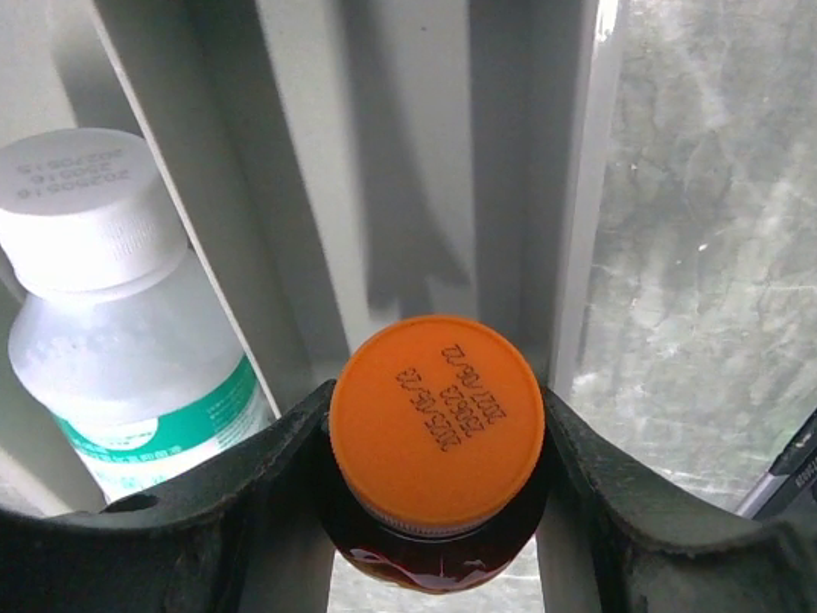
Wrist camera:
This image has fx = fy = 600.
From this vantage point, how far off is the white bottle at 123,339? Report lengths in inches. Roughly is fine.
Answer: 4
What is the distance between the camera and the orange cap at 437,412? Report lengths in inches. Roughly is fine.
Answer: 4
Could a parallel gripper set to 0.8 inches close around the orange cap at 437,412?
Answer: no
